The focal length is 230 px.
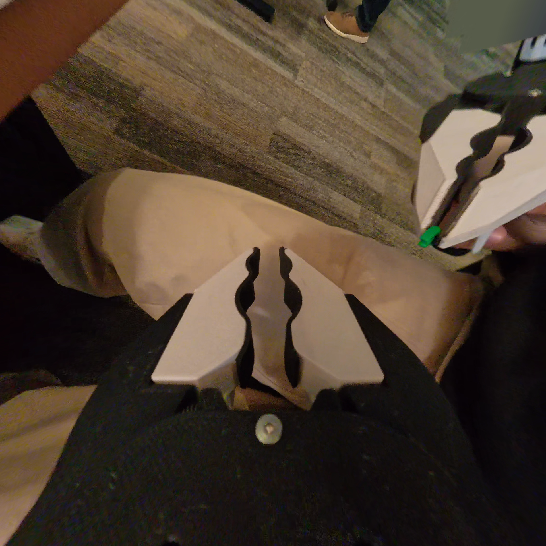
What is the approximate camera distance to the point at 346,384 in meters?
0.063

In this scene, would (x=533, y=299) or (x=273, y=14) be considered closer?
(x=533, y=299)

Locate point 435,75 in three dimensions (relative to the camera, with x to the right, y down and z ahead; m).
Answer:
(1.207, -1.466, 1.698)

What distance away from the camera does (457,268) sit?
1205 mm

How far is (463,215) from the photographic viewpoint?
0.089 meters

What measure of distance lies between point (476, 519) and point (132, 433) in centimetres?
6.9

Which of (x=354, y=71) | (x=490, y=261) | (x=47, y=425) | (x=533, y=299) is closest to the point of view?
(x=47, y=425)

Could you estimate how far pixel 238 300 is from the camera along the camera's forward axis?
92 mm

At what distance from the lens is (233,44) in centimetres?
107.6

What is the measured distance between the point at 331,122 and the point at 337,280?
1.279 metres

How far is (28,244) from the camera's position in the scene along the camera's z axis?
272 mm

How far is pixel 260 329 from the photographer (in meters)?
0.174

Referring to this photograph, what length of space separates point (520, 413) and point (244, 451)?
0.185m

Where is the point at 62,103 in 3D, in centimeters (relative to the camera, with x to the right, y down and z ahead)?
(-68.2, -54.9, 74.2)

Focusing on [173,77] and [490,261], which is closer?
[490,261]

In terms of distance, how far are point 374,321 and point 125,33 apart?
4.542 feet

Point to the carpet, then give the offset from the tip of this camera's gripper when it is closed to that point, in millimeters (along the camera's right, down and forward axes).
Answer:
(266, 97), offset (-32, -797, 908)

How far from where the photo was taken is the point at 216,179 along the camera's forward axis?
0.866 meters
